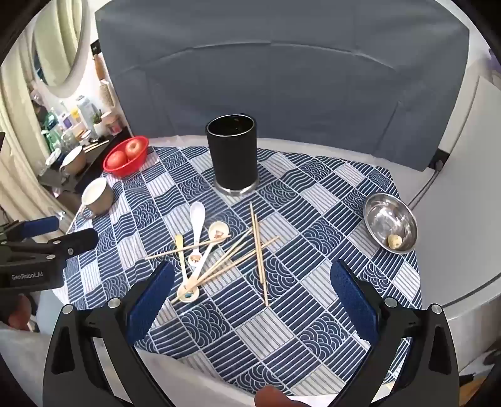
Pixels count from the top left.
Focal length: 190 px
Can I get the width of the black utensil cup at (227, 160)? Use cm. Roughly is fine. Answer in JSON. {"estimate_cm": 10}
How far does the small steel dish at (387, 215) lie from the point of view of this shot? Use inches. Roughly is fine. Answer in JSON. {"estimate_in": 15}
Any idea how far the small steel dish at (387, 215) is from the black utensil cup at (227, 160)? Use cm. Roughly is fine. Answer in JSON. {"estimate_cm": 40}
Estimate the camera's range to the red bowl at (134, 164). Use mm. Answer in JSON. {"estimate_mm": 508}
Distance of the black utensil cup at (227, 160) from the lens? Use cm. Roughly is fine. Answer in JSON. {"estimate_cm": 38}
